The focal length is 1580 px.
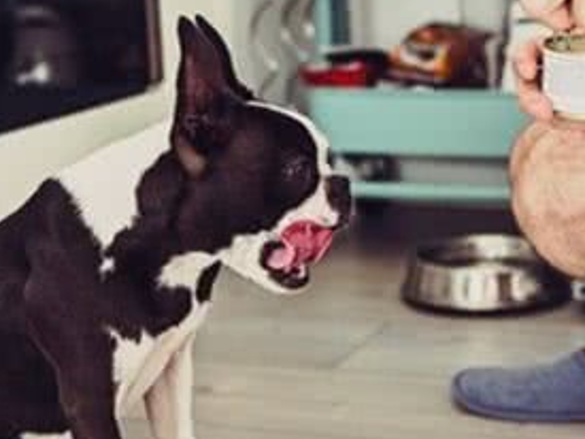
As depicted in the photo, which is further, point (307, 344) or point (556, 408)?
point (307, 344)

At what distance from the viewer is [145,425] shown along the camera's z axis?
189cm

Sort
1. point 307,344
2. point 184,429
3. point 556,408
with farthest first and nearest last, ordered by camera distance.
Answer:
point 307,344, point 556,408, point 184,429

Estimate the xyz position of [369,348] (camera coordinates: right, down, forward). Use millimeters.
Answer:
(104, 175, 2145)

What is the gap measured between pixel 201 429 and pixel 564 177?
1.75 feet

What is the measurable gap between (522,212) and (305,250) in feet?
1.50

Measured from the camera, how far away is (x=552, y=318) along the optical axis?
223cm

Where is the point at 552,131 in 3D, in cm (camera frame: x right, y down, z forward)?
(28, -10, 169)

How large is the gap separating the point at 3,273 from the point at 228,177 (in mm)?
269

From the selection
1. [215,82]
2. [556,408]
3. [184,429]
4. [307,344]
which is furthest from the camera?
[307,344]

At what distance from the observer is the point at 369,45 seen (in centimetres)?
285

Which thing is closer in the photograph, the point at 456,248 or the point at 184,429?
the point at 184,429

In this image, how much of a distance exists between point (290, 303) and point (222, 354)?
0.83 feet

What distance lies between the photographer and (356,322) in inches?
89.2

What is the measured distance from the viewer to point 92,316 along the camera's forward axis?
4.50 feet

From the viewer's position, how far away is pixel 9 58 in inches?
85.5

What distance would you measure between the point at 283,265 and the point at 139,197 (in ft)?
0.45

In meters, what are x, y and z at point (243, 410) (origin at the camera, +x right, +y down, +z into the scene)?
(-0.06, 0.23, 1.93)

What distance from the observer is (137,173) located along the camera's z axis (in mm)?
1372

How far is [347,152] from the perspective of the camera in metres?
2.51

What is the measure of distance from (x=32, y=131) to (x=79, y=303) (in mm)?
686

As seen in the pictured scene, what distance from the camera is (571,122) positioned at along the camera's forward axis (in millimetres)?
1377

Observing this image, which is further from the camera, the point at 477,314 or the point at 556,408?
the point at 477,314
